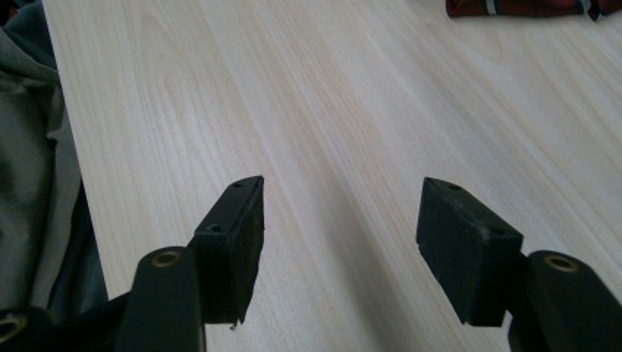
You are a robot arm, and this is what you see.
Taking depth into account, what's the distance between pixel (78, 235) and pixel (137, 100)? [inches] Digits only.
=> 5.7
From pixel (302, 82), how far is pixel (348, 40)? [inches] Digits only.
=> 1.4
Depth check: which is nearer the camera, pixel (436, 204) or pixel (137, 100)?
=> pixel (436, 204)
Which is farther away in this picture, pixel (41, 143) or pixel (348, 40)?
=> pixel (41, 143)
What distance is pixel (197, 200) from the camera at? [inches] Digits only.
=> 6.8
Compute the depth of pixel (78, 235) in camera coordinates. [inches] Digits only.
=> 10.4
